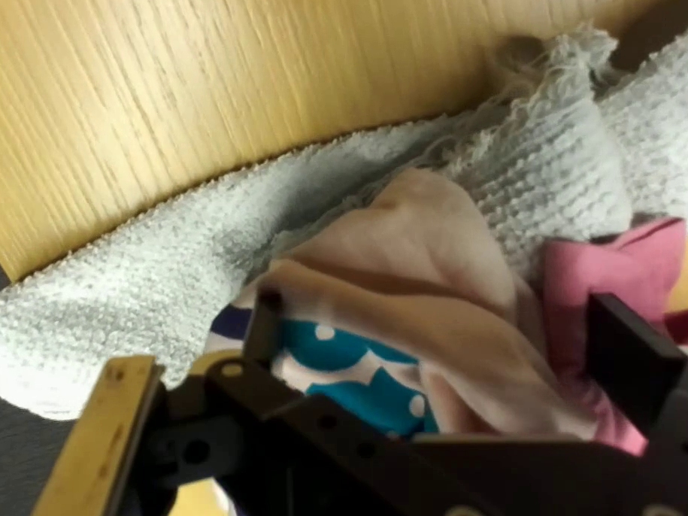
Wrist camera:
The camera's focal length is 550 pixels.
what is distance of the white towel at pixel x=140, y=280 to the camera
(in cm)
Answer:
21.1 cm
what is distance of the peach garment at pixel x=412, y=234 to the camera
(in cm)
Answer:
16.0 cm
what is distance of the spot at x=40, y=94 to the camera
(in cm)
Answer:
19.5 cm
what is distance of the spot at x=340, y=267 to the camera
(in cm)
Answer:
16.2 cm
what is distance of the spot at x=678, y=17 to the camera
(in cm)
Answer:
19.3 cm
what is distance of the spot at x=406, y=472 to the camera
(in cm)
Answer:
7.9 cm
